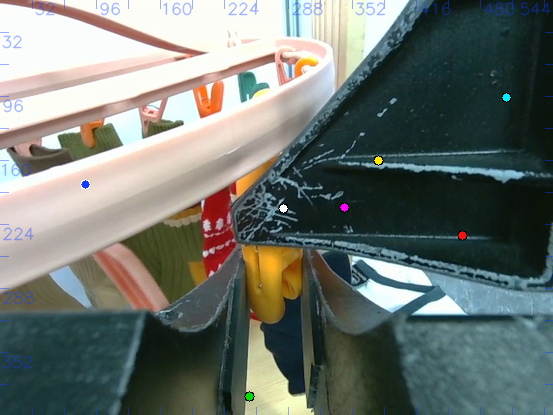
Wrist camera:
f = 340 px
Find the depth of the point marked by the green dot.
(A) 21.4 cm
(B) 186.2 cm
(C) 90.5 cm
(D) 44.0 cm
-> D
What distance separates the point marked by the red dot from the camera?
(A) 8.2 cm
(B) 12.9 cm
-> A
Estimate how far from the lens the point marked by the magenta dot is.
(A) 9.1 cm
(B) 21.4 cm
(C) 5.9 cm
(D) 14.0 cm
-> A
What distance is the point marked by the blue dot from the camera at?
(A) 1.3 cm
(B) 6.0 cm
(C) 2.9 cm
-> B
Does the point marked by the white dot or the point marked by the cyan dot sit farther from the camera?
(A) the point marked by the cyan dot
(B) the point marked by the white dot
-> B
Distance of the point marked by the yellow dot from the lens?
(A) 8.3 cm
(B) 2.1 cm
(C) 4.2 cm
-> A
